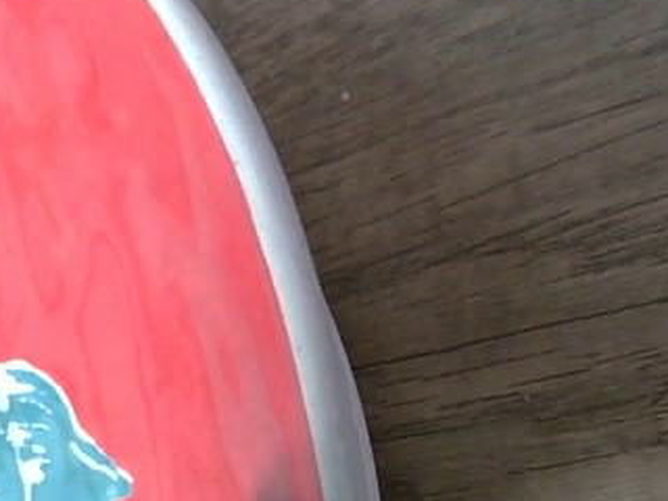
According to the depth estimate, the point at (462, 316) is 5.1 inches from the camera.
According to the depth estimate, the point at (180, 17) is 3.7 inches from the camera.
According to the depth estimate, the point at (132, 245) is 5.2 inches from the camera.
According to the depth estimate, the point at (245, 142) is 3.3 inches from the camera.
